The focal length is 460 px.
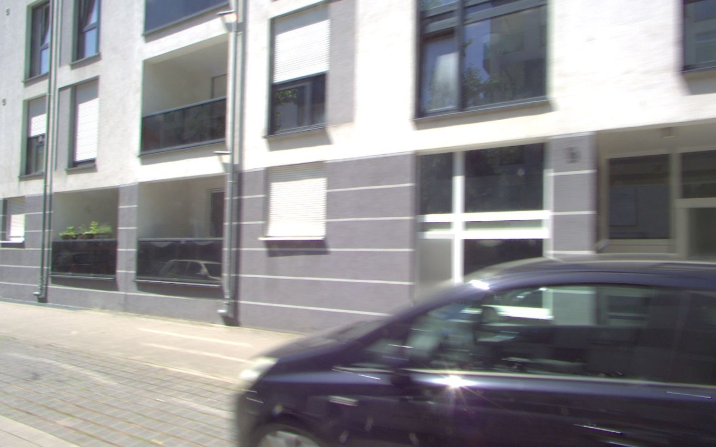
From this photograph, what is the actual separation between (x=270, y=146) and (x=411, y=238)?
11.3 feet

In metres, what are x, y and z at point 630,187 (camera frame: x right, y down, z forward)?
(6.39, -0.80, 11.09)

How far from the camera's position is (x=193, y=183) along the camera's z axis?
1228cm

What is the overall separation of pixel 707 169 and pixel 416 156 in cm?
645

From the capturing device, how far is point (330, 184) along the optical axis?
825 cm

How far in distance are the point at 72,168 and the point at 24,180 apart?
2.61 metres

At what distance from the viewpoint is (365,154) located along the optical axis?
26.1 ft

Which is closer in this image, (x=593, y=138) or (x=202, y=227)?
(x=593, y=138)

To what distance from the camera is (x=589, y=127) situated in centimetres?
627

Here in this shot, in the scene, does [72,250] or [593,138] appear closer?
[593,138]

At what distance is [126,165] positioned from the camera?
11288mm

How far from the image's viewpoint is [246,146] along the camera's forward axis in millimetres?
9332

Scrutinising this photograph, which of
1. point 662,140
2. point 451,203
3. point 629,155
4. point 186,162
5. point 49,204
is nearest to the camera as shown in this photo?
point 662,140

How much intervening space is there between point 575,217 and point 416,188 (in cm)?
236

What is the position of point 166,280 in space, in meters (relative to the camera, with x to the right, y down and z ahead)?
(-4.30, 1.22, 10.29)

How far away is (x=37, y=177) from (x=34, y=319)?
577cm

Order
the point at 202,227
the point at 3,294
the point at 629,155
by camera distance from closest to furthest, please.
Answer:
the point at 629,155, the point at 202,227, the point at 3,294

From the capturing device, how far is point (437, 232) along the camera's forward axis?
7.28 m

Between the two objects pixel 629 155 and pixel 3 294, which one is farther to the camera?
pixel 3 294

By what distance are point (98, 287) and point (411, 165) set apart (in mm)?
8786

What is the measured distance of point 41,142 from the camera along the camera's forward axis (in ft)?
45.5

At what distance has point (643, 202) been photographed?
36.1 feet

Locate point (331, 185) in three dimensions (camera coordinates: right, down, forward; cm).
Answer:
(-48, -64, 824)
